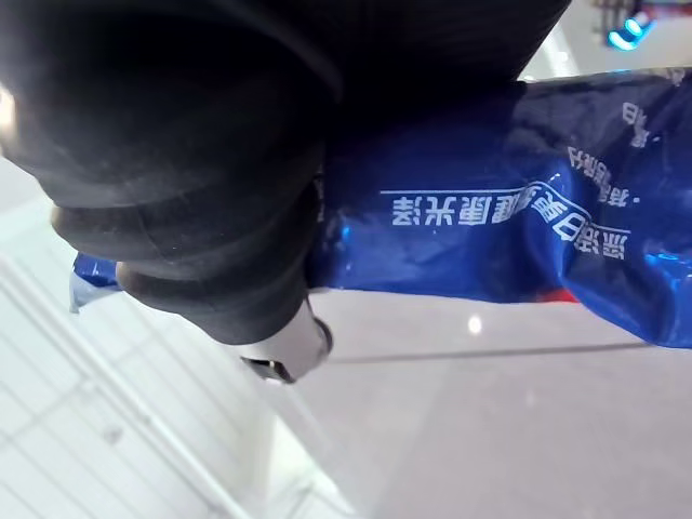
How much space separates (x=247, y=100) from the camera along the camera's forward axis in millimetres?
65

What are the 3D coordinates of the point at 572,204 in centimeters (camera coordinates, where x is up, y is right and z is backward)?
(1.6, 5.7, -7.9)

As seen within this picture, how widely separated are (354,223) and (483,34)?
0.173 ft

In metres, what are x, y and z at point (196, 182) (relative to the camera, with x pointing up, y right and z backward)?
(0.019, -0.029, -0.068)

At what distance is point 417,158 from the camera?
8.3cm

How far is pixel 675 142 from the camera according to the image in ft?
0.243

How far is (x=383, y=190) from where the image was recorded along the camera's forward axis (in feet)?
0.282

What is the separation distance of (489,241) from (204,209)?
0.235 ft

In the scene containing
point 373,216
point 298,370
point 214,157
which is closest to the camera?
point 214,157

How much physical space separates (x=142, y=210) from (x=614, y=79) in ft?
0.377

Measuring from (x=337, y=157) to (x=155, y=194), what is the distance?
4.5cm

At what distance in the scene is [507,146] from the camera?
80mm

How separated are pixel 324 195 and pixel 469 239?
0.041 m

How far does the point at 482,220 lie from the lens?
85 millimetres

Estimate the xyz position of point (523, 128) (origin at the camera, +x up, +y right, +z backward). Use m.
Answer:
(0.035, 0.045, -0.080)

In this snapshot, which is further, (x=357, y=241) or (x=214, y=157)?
(x=357, y=241)

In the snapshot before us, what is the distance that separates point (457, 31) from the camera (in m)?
0.074

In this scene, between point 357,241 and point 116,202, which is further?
point 357,241

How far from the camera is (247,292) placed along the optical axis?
0.090 meters

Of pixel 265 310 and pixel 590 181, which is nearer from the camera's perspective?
pixel 590 181

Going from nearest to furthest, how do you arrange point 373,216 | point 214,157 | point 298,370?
point 214,157, point 373,216, point 298,370

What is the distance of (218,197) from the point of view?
0.071m

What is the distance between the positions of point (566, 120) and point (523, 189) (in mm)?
18
